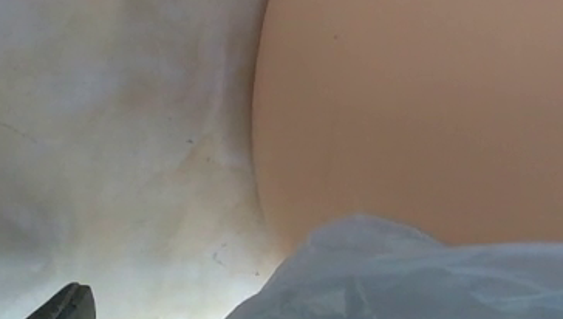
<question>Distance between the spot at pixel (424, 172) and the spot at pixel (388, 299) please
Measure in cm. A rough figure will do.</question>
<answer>Roughly 3cm in a straight line.</answer>
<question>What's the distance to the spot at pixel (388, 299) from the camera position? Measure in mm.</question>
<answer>108mm from the camera.</answer>
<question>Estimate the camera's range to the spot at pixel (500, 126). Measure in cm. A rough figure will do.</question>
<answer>About 12cm from the camera.</answer>
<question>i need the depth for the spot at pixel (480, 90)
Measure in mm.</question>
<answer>Roughly 120mm.</answer>
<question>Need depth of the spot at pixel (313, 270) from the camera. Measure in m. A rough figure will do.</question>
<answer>The camera is 0.12m from the spot at pixel (313, 270).</answer>
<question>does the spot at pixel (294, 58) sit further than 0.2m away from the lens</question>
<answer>no</answer>
